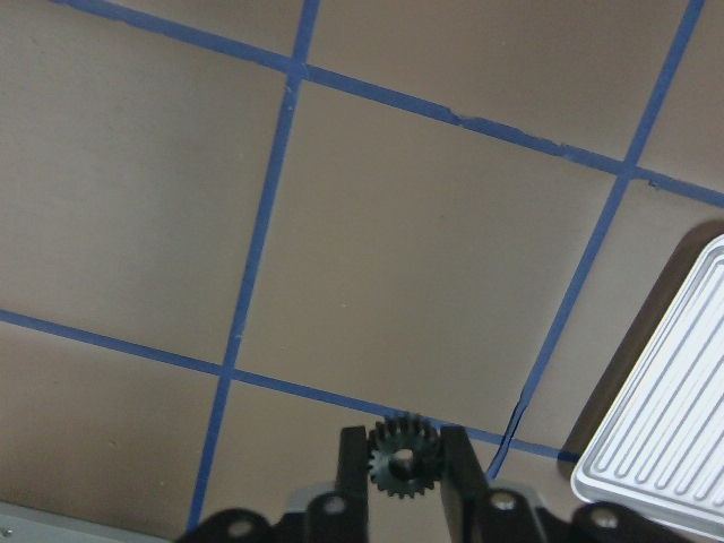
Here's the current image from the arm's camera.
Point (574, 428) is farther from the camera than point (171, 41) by 9.7 cm.
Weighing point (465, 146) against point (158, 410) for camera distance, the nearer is point (465, 146).
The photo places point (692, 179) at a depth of 37.3 cm.
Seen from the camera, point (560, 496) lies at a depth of 46.6 cm.
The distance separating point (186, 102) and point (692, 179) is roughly 35.9 cm.
